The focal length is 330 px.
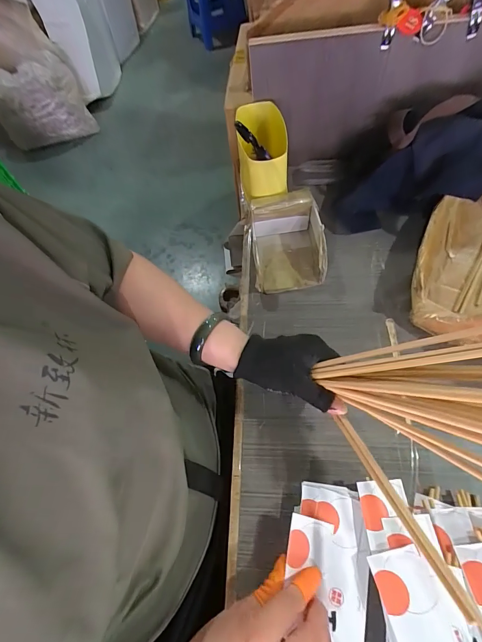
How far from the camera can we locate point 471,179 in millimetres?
450

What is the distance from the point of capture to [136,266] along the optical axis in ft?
1.235

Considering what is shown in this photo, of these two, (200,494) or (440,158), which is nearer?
(200,494)

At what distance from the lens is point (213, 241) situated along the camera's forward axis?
1345mm

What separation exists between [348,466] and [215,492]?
15.2 centimetres

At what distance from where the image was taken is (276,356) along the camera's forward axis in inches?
13.99

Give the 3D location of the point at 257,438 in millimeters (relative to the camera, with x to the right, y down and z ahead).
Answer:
(20, 143, 394)

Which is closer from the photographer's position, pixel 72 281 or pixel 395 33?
pixel 72 281

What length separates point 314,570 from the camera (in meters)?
0.303

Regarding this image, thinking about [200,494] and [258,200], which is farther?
[258,200]

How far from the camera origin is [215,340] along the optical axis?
0.369 meters

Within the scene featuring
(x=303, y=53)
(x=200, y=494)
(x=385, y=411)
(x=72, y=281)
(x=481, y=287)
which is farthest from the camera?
(x=303, y=53)

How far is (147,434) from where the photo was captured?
276mm

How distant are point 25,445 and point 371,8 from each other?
30.60 inches

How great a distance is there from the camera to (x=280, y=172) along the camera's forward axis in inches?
18.62

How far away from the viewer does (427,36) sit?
46.3 cm

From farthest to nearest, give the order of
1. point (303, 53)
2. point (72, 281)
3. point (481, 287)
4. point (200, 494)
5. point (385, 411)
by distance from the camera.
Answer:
point (303, 53) > point (481, 287) > point (200, 494) > point (385, 411) > point (72, 281)

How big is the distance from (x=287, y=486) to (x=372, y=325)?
0.236 metres

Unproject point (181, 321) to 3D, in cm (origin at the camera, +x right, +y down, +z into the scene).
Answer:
(-7.0, 0.0, 38.0)

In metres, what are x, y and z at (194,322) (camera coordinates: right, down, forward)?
(-0.054, 0.002, 0.382)

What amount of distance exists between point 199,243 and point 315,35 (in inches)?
36.00

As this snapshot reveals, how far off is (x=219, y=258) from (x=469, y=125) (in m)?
0.920

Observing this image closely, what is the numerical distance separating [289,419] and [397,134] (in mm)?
439
